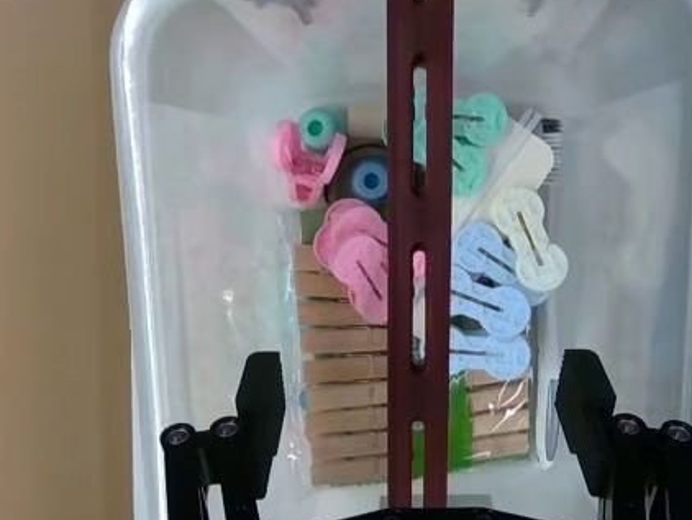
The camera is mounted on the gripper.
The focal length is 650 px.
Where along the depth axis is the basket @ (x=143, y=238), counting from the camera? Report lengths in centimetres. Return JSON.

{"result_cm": 22.1}

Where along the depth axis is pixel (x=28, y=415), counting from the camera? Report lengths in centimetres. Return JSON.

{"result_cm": 44.4}

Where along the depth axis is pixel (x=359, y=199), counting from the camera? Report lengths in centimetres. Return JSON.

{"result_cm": 30.8}

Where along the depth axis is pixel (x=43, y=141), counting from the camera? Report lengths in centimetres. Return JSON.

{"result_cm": 41.7}

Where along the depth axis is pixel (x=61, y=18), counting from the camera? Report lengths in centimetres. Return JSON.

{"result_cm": 40.5}

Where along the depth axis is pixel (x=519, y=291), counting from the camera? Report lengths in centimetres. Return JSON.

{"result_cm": 31.7}

